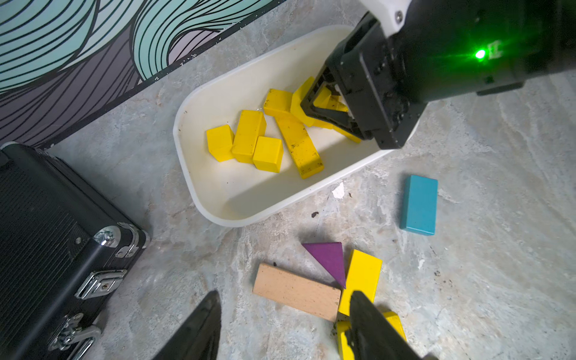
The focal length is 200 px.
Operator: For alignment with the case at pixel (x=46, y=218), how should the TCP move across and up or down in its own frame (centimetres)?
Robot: left: 25.0 centimetres / down: 3.9 centimetres
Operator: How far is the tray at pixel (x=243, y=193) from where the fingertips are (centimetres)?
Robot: 17.7 centimetres
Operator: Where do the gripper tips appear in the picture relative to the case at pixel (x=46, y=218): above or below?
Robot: below
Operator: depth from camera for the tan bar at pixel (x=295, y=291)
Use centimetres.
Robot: 21.2 centimetres
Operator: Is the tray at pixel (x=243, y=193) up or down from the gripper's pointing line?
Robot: down
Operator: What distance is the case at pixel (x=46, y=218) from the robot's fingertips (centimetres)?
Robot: 27.7 centimetres
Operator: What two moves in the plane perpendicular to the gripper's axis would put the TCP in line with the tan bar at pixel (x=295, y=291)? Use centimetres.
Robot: right: 1.2 centimetres / down: 10.2 centimetres
